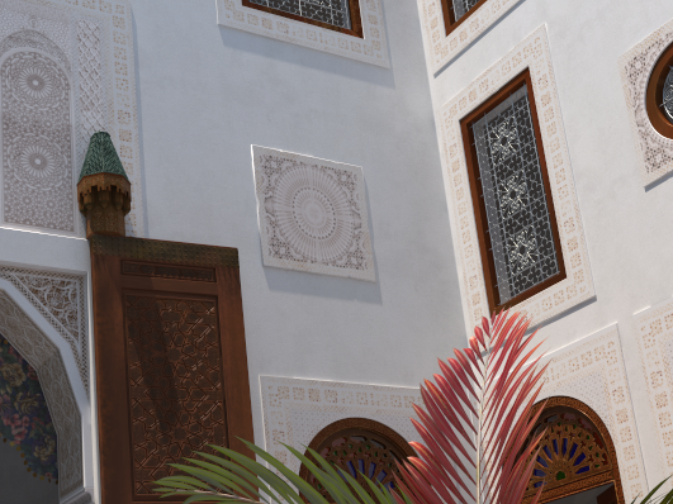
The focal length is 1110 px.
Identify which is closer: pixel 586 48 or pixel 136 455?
pixel 136 455

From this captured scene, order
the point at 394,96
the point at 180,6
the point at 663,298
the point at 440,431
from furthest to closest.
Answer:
the point at 394,96, the point at 180,6, the point at 663,298, the point at 440,431

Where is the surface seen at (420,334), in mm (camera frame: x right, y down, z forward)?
(361, 361, 4805)

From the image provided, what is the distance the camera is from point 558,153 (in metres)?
4.62

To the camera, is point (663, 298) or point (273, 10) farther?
point (273, 10)

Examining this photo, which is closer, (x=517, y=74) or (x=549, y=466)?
(x=549, y=466)

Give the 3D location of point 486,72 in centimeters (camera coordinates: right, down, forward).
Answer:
(66, -79, 510)

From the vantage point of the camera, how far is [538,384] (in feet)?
14.8

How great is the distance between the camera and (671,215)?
4.09m

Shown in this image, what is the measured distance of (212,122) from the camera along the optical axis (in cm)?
465

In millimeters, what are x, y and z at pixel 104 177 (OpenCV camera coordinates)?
(-849, -268, 4088)

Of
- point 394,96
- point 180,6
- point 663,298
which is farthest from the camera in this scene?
point 394,96

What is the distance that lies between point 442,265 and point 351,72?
980 millimetres

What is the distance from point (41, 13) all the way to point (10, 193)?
0.81 meters

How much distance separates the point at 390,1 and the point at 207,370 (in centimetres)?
234

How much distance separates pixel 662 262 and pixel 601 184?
0.46 meters

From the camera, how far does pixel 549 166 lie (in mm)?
4657

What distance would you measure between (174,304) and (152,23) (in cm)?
129

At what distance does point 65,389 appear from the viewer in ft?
12.8

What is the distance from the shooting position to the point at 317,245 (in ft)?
15.4

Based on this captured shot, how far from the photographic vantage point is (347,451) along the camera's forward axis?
4.37 metres

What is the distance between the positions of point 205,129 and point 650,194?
1.77m

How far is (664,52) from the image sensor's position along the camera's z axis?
424 centimetres
